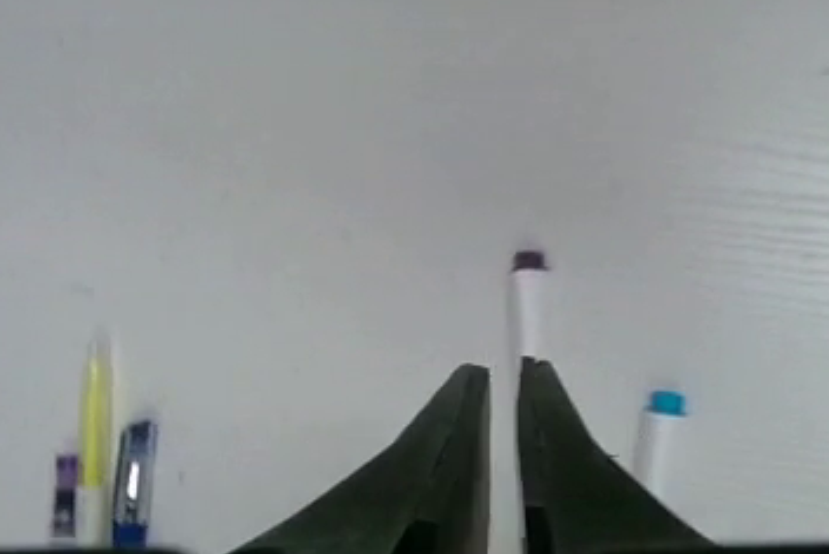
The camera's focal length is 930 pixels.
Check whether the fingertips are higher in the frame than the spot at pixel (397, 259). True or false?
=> False.
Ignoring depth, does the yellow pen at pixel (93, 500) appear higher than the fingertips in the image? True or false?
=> False.
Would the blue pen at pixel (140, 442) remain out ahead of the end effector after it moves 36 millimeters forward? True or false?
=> True.
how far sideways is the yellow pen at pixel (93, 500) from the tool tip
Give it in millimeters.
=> Estimate: 152 millimeters left.
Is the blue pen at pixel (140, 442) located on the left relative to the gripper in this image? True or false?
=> True.
